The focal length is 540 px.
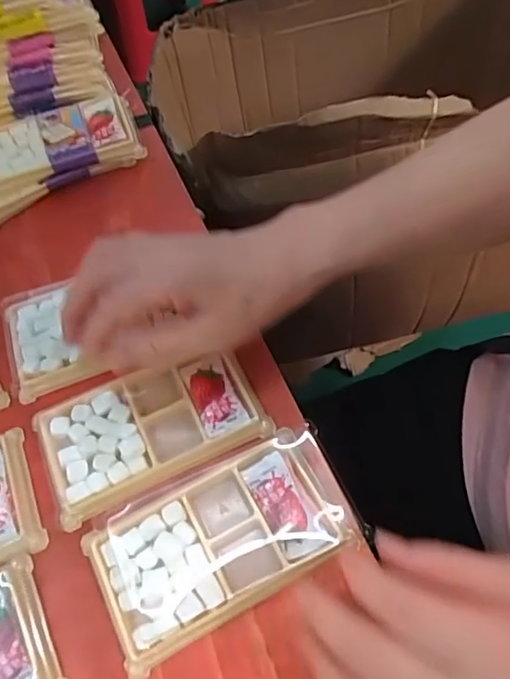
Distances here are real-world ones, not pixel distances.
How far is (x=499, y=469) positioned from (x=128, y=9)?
1.520m

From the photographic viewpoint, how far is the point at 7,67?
1.474ft

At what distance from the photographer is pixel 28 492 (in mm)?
327

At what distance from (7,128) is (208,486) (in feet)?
1.173

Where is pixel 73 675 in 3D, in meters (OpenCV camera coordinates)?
(-0.096, 0.178, 0.284)

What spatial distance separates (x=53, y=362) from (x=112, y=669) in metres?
0.188

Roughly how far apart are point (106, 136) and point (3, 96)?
0.098 metres

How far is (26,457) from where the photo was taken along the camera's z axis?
34.1 centimetres

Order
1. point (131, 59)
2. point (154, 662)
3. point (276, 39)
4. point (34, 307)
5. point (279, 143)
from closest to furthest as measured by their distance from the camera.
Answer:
point (154, 662) → point (34, 307) → point (279, 143) → point (276, 39) → point (131, 59)

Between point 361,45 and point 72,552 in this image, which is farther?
point 361,45

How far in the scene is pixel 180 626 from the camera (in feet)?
0.918

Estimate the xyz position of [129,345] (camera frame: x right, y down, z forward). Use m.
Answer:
(-0.070, 0.003, 0.300)

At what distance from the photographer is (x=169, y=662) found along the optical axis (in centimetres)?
28.4

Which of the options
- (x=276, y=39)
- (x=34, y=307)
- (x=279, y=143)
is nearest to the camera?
(x=34, y=307)

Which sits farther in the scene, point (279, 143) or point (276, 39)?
point (276, 39)

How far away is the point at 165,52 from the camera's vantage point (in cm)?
71.5

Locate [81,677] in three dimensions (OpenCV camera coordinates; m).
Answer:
(-0.092, 0.179, 0.284)

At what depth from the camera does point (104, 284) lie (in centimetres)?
30.6

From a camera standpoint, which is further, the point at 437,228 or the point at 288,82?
the point at 288,82

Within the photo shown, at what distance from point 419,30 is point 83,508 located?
0.809m

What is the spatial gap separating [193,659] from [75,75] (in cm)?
45.3

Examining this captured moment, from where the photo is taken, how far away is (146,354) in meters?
0.303

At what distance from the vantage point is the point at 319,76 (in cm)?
83.7
